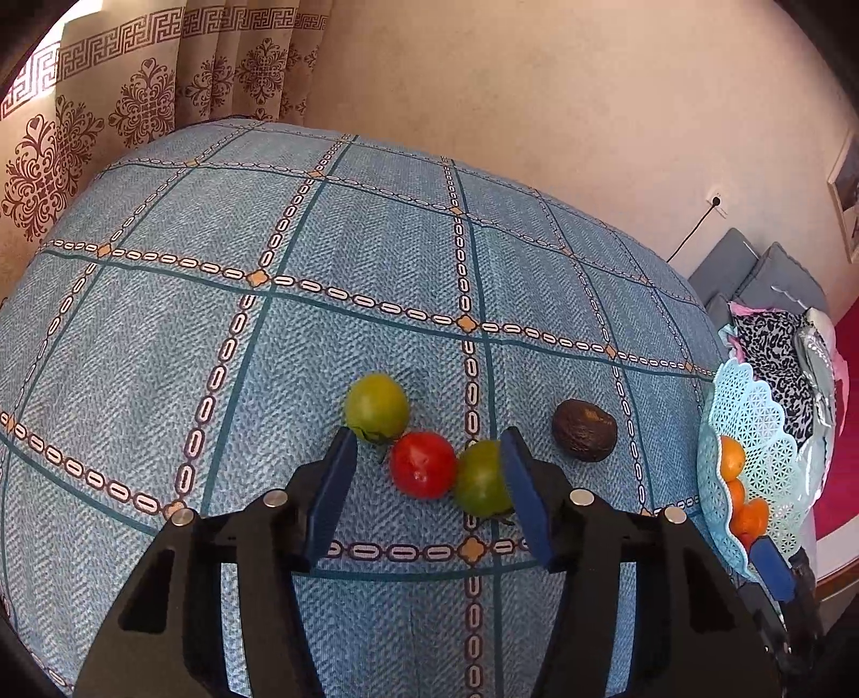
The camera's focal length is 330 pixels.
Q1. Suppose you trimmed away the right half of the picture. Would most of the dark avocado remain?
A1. No

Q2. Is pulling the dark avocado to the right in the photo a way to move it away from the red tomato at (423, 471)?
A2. Yes

